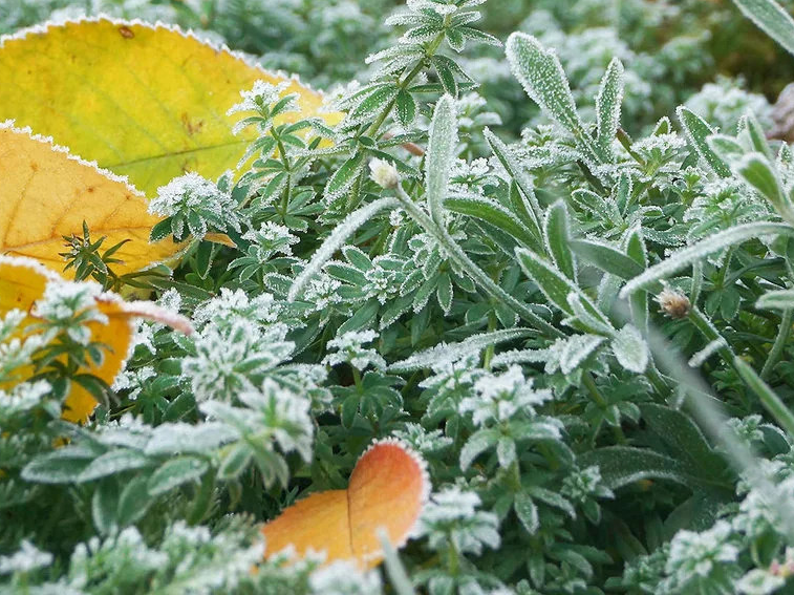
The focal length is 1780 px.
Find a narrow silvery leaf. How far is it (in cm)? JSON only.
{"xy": [704, 251], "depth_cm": 26.3}
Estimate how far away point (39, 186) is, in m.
0.31
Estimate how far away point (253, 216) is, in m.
0.32
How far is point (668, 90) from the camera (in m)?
0.40
